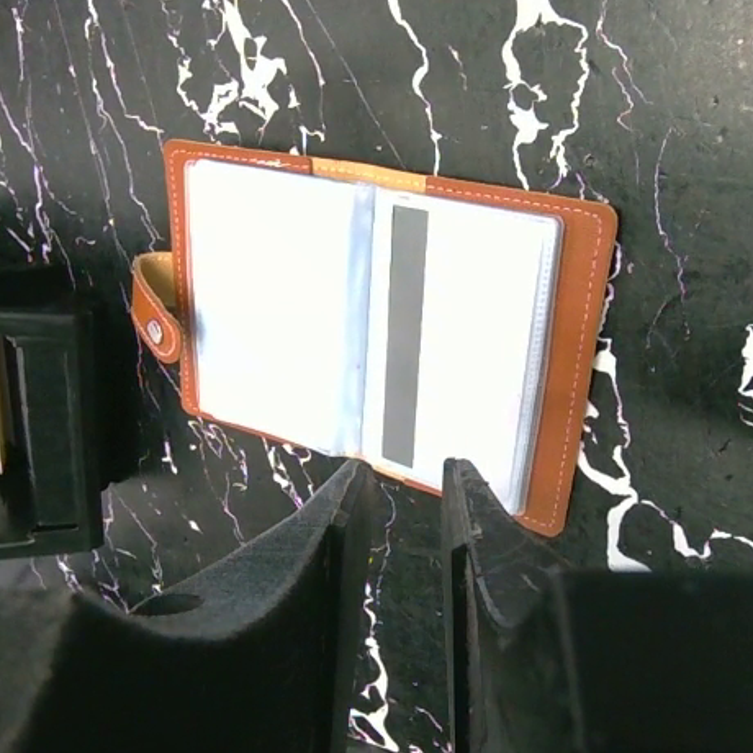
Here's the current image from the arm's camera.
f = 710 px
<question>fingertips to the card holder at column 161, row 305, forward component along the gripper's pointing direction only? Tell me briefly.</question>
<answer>The card holder at column 161, row 305 is 0.103 m ahead.</answer>
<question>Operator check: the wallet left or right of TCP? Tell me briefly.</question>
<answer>Left, that's it.</answer>
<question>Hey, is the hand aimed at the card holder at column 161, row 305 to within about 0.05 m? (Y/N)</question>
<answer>N</answer>
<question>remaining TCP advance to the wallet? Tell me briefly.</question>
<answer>Looks like 0.086 m.</answer>
